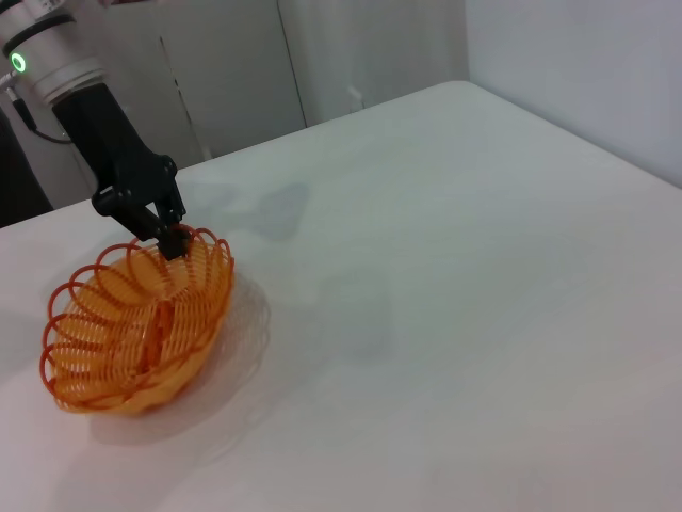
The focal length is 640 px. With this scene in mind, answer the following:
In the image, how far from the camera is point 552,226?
21.97 inches

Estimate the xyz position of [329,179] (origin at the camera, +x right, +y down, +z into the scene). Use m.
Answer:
(-0.019, -0.083, 0.680)

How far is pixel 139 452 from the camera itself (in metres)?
0.422

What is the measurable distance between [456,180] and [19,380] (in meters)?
0.422

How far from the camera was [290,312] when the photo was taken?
0.515 m

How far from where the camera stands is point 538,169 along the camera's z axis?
2.095ft

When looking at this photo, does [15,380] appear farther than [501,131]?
No

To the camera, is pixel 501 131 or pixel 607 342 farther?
pixel 501 131

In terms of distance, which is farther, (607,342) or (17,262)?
(17,262)

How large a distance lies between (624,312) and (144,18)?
1.393 meters

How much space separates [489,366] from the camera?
440 mm

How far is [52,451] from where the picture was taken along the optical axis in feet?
1.422

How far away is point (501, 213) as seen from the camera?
1.916 feet

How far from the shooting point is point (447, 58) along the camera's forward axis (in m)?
1.053

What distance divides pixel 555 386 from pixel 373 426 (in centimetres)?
12.0

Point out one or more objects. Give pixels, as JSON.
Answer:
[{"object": "yellow basket", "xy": [139, 332]}]

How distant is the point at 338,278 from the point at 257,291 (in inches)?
2.71

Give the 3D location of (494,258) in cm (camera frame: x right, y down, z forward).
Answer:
(12.1, 0.0, 53.4)
